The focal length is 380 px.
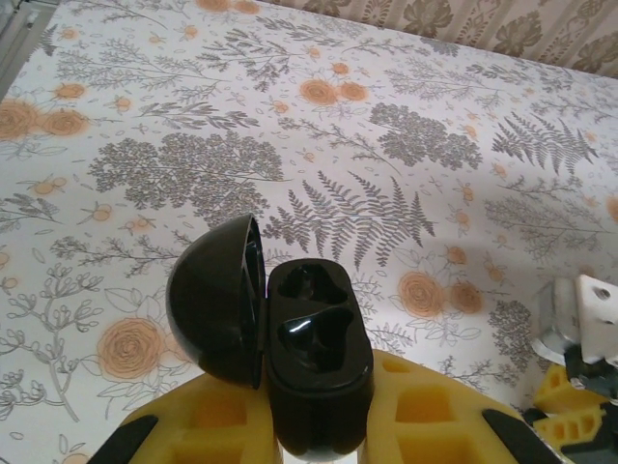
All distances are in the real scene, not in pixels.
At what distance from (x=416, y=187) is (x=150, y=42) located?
313 millimetres

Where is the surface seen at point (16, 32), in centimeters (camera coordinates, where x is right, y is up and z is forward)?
(-29.1, 19.7, 36.8)

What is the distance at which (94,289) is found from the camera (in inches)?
9.95

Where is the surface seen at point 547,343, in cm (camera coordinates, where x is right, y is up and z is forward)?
(12.0, -5.7, 19.0)

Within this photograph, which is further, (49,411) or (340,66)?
(340,66)

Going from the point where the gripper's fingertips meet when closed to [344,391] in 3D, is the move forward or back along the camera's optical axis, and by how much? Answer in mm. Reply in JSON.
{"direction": "back", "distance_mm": 29}

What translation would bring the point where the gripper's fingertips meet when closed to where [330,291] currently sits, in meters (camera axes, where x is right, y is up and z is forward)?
(0.003, 0.020, 0.000)

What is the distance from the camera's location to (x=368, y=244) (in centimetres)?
32.0

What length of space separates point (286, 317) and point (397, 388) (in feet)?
0.086

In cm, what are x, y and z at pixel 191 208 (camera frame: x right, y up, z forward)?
(-9.6, 1.9, 30.1)

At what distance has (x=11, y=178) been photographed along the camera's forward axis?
28.0cm

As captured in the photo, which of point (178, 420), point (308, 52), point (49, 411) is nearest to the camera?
point (178, 420)

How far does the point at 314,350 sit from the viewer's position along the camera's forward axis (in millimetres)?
79

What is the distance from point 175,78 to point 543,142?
1.398ft

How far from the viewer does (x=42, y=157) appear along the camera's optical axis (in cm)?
29.4

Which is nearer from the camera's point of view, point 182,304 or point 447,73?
point 182,304

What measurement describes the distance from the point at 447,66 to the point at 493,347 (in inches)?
14.44

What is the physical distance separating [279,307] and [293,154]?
28.5 cm

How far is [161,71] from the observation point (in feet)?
1.219

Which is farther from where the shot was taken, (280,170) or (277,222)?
(280,170)

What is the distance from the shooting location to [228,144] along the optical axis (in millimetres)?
342

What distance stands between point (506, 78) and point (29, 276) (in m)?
0.575

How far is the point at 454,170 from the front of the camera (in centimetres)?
39.2

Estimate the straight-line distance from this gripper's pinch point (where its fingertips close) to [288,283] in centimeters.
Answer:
2.3

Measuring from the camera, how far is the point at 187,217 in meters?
0.296

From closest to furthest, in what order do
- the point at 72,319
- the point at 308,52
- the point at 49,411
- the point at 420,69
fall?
1. the point at 49,411
2. the point at 72,319
3. the point at 308,52
4. the point at 420,69

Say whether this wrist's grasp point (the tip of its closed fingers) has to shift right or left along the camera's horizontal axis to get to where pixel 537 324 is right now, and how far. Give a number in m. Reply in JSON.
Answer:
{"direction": "right", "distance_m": 0.121}
